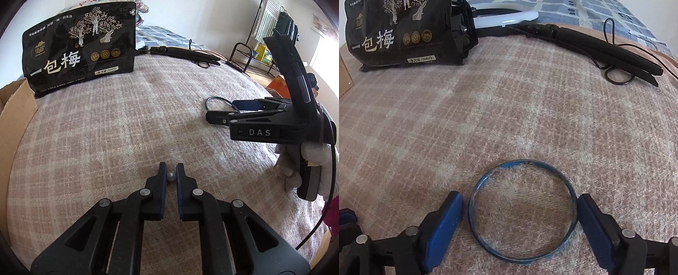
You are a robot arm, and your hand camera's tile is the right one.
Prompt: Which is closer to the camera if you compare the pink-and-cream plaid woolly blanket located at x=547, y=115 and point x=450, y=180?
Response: point x=450, y=180

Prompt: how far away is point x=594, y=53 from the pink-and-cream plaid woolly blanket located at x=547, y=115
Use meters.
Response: 0.144m

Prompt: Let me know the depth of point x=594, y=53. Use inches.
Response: 8.8in

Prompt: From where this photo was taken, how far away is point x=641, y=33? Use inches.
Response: 15.8in

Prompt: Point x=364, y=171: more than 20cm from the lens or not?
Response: no

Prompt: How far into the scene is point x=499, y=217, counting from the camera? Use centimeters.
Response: 10.9cm

